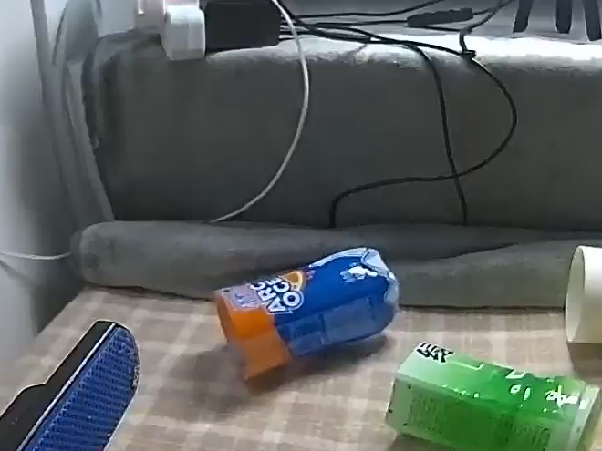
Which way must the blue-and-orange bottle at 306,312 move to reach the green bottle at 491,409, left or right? right
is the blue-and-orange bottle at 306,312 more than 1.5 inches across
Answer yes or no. yes
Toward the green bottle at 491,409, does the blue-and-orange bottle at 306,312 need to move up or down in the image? down
